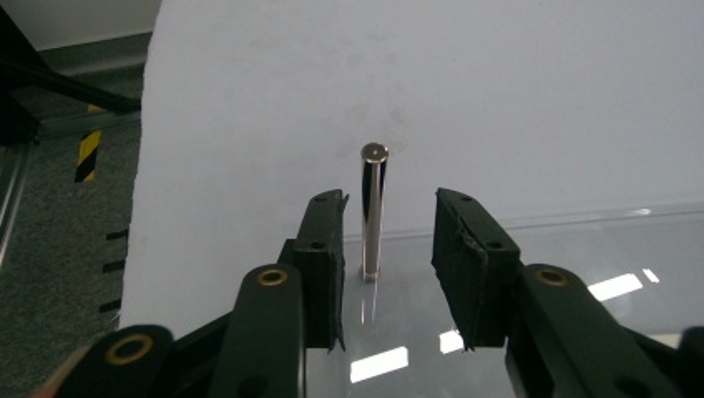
[request] Depth of the point at (331, 281) from the viewer? I need it in cm.
[reply] 7.6 centimetres.
[request] What is the distance between the camera and the point at (291, 206)? I need it in cm.
[reply] 15.9 centimetres or so.
[request] what's the real distance the point at (155, 35) to the point at (578, 226)
I need it in cm.
[reply] Approximately 26.6 centimetres.
[request] Calculate the distance from the point at (195, 239) to the point at (123, 307). I need it in cm.
[reply] About 3.5 centimetres, straight-line.
[request] Give me the range from the camera to the point at (195, 239). I need it in cm.
[reply] That's 15.1 centimetres.
